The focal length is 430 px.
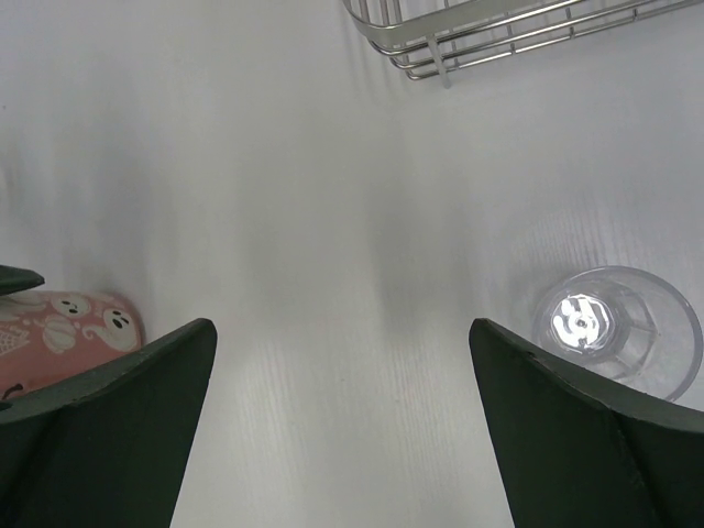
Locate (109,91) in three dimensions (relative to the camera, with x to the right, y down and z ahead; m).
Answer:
(-0.197, -0.143, 0.347)

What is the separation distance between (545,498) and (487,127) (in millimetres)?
218

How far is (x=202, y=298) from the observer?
0.320 metres

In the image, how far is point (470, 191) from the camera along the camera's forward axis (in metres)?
0.263

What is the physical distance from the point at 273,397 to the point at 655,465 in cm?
26.9

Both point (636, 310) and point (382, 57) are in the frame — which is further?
point (382, 57)

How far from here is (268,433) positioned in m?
0.304

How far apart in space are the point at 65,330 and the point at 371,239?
19.8cm

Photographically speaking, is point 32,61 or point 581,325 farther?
point 32,61

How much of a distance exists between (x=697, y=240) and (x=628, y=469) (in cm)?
22.0

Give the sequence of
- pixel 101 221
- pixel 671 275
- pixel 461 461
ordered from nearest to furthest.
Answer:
pixel 671 275
pixel 461 461
pixel 101 221

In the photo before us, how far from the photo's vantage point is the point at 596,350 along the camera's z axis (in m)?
0.242

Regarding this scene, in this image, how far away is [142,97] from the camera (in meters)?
0.337

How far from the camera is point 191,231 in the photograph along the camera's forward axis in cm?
32.3

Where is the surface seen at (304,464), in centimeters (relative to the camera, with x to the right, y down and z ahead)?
(-3.3, 13.6, 29.6)

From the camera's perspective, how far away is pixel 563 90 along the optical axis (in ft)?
0.812

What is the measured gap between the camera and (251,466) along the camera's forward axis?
1.013 feet
